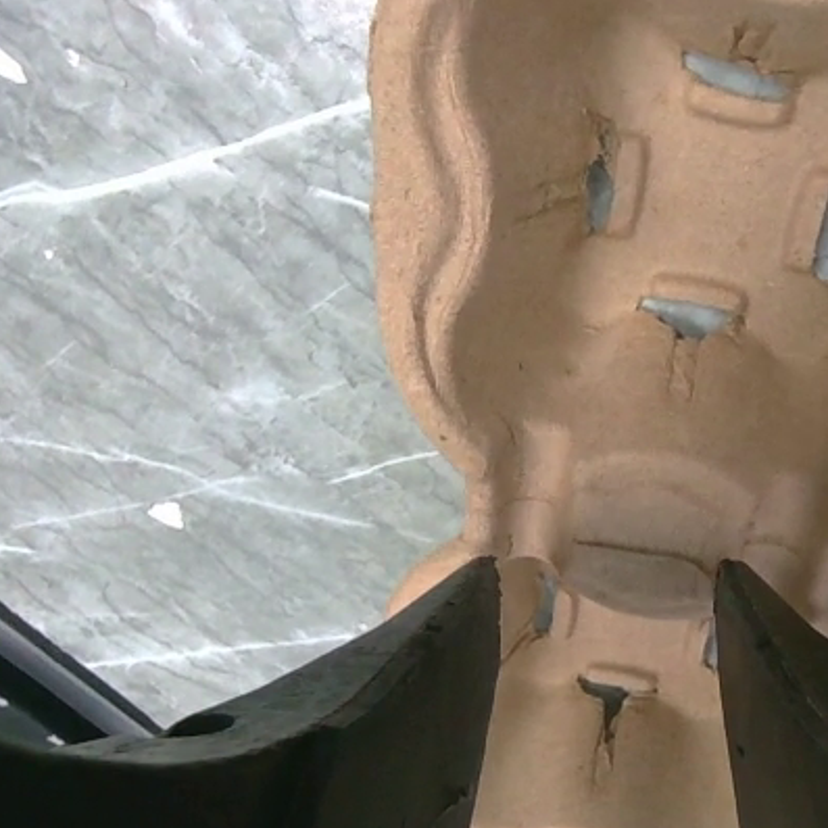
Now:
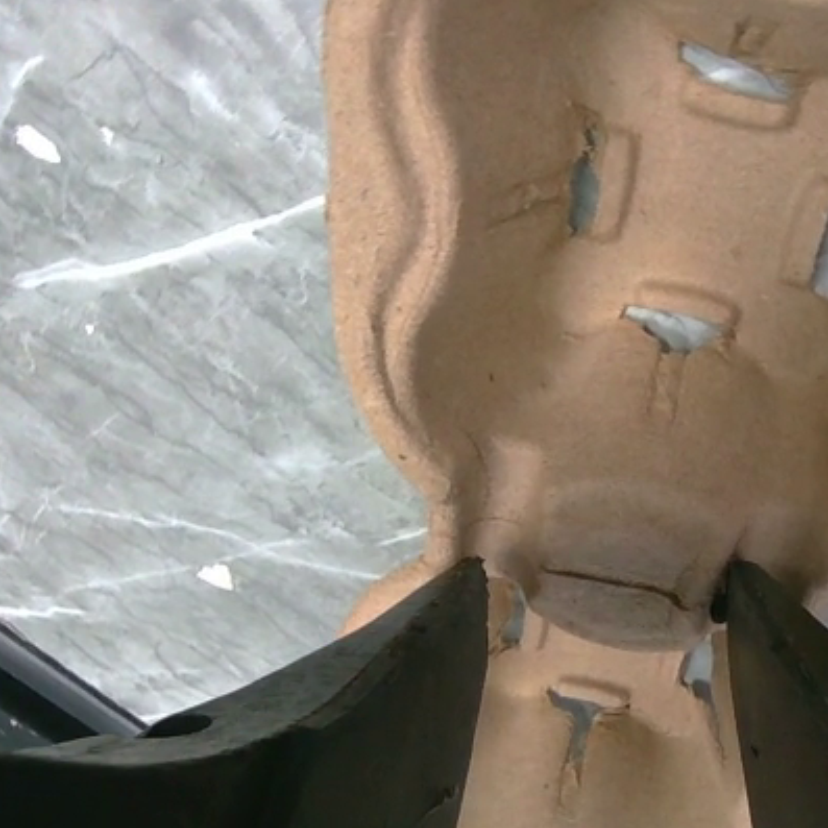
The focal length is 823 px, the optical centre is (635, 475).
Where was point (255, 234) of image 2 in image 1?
[216, 162]
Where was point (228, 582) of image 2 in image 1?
[178, 521]
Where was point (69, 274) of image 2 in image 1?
[31, 197]
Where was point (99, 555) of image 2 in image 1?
[49, 491]
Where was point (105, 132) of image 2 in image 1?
[71, 54]
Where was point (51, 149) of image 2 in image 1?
[16, 69]
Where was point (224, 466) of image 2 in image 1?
[178, 398]
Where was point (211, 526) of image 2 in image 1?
[164, 461]
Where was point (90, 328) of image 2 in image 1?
[49, 253]
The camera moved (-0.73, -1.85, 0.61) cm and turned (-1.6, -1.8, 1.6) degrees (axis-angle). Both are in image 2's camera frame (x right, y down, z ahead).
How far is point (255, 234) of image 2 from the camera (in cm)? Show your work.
Same point in image 1: (216, 162)
Lens distortion: small
Without the rotation = (216, 162) rotated by (1.6, 1.8, -1.6) degrees = (235, 152)
Parallax in y = 152 − 234 = -82 px
Pixels from centre = 152 − 475 = -323 px
Depth = (focal length × move down − pixels from centre × move ahead) / parallax = (823 × (-1.85) − (-323) × 0.61) / (-82) = (-1522.55 − (-197.03)) / (-82) = -1325.52 / (-82) = 16.2 cm
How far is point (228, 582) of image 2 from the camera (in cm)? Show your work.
Same point in image 1: (178, 521)
Lens distortion: small
Without the rotation = (178, 521) rotated by (1.6, 1.8, -1.6) degrees = (213, 510)
Parallax in y = 510 − 582 = -72 px
Pixels from centre = 510 − 475 = 35 px
Depth = (focal length × move down − pixels from centre × move ahead) / parallax = (823 × (-1.85) − 35 × 0.61) / (-72) = (-1522.55 − 21.35) / (-72) = -1543.9 / (-72) = 21.4 cm
